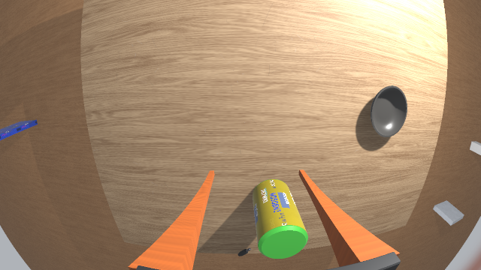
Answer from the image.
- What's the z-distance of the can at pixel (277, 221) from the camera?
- Roughly 9.0 inches.
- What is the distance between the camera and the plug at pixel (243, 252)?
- Roughly 14.7 inches.
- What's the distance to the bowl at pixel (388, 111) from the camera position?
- Roughly 11.5 inches.
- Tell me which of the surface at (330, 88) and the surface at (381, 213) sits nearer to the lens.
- The surface at (330, 88).
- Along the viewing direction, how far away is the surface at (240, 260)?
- Roughly 47.8 inches.
